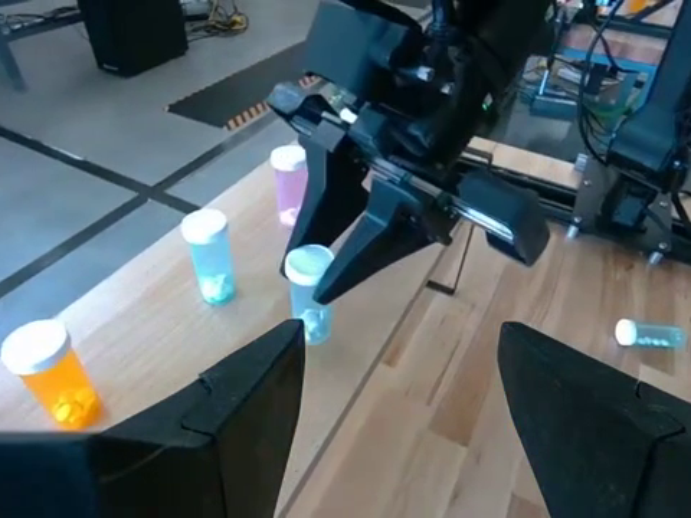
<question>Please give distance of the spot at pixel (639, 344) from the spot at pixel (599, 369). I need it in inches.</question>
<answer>19.5 inches.</answer>
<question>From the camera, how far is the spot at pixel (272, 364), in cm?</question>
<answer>8.1 centimetres.</answer>
